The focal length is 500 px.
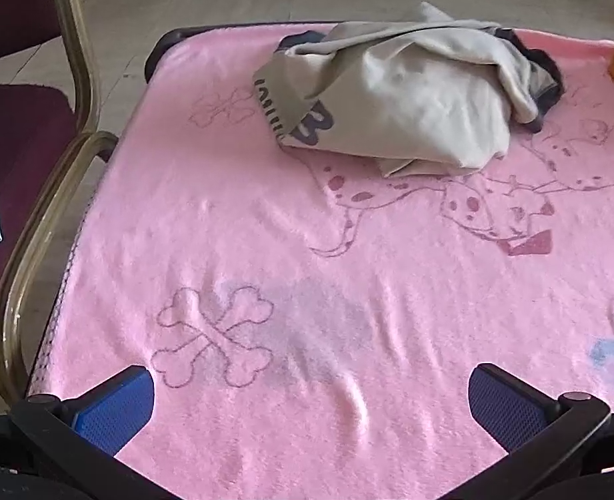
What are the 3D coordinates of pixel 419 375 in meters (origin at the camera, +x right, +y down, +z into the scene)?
(0.072, 0.080, 0.307)

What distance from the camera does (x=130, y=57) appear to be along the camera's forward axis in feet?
4.348

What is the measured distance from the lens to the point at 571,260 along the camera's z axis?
1.170ft

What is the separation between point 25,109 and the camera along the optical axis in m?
0.458

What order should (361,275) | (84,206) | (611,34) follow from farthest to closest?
1. (611,34)
2. (84,206)
3. (361,275)

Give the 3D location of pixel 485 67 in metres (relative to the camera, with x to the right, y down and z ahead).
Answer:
(0.161, -0.165, 0.410)

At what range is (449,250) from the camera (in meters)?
0.368

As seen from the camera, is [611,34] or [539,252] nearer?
[539,252]

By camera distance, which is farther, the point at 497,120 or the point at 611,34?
the point at 611,34

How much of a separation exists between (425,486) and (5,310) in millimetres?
325

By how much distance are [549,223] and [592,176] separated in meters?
0.091

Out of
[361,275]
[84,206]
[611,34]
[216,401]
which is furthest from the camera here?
[611,34]

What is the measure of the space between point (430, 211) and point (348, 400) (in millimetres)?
172

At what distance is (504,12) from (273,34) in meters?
1.217

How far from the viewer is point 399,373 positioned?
1.013 ft

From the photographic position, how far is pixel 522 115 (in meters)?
0.432

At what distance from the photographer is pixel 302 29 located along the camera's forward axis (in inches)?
23.03

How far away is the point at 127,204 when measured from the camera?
417 mm

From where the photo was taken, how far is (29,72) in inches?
53.57

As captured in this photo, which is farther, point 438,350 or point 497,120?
point 497,120

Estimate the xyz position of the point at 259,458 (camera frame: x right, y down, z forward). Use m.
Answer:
(-0.029, 0.125, 0.280)

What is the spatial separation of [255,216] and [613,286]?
294 millimetres

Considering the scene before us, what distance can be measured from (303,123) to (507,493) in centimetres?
37.8
